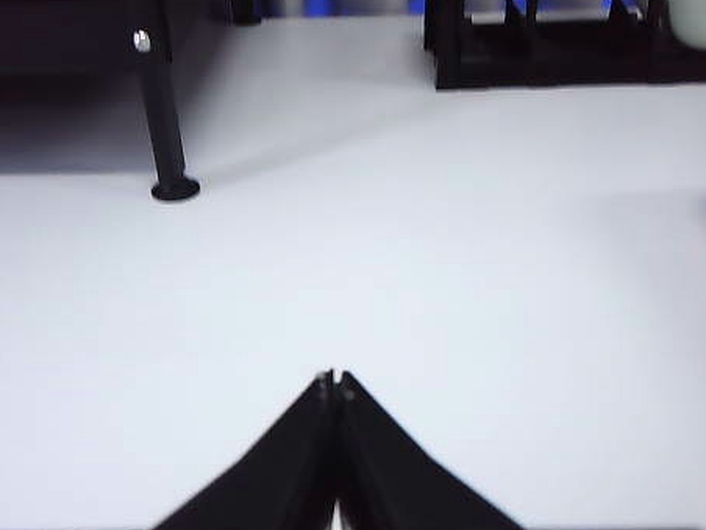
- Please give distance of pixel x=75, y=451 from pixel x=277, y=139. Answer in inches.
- 10.9 inches
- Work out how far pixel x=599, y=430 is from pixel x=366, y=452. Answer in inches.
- 7.8 inches
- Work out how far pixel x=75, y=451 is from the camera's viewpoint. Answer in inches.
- 10.3 inches
